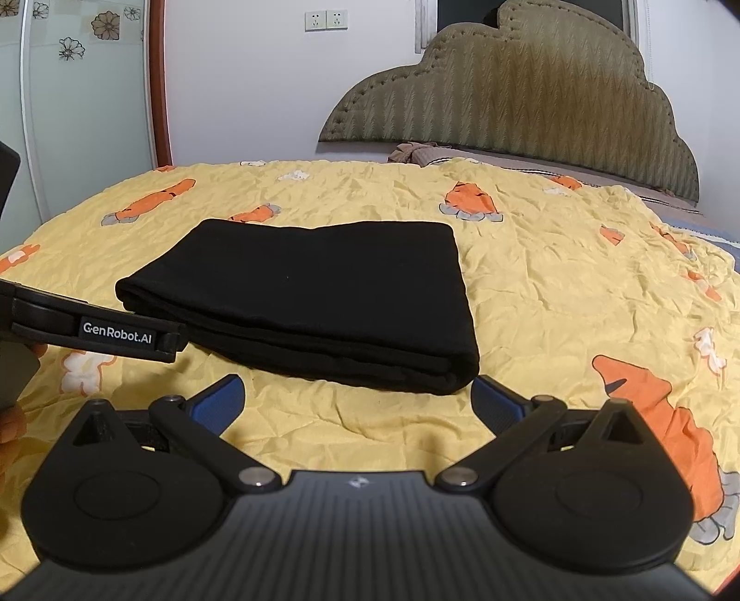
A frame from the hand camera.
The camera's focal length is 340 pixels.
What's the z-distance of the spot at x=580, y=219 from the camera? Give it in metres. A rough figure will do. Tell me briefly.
Its depth is about 0.57 m.
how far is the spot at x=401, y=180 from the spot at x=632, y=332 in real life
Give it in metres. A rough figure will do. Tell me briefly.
Just about 0.53 m.
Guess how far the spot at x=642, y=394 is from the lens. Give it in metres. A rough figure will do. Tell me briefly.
Roughly 0.22 m.
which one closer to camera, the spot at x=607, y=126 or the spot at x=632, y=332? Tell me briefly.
The spot at x=632, y=332 sits closer.
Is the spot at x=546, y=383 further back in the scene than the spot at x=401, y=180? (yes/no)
no
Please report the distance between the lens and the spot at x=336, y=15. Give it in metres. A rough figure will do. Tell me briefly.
1.02 m or so.
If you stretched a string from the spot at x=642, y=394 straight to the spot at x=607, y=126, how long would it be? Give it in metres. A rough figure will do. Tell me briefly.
About 1.54 m.
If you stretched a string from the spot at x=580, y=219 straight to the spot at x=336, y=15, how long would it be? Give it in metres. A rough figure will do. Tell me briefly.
It comes to 1.22 m.
